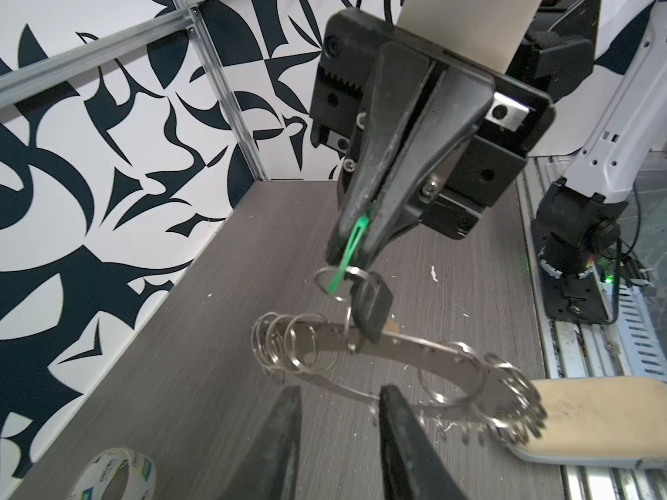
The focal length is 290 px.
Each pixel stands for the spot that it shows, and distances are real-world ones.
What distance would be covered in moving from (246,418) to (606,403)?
443mm

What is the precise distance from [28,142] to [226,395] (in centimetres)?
48.5

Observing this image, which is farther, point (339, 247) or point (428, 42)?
point (428, 42)

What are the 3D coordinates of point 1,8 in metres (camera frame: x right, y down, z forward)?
(-0.480, -0.326, 0.418)

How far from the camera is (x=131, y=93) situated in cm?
59.1

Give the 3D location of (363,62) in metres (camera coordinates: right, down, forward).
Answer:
(0.012, -0.072, 0.117)

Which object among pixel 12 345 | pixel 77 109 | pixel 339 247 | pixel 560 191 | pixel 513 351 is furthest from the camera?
pixel 77 109

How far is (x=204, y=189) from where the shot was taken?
30.45 inches

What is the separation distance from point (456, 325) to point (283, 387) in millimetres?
278

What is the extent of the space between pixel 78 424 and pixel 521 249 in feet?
2.65

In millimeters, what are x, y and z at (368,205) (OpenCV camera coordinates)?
(10, -12, 82)

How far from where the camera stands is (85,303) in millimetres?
549

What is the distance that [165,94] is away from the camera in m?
0.66

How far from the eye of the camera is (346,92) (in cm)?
13.1

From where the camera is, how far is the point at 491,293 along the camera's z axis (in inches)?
18.64

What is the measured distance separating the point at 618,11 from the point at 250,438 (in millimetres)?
557

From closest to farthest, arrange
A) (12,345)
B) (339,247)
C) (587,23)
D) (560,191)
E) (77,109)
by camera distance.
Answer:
(339,247) → (587,23) → (560,191) → (12,345) → (77,109)

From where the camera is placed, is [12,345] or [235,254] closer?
[12,345]

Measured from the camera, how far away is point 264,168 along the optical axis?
95.0cm

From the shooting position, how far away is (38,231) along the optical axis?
1.582 feet

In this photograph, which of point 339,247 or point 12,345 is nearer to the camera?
point 339,247

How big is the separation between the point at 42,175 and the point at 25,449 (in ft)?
1.35

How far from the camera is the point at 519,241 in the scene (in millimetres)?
526
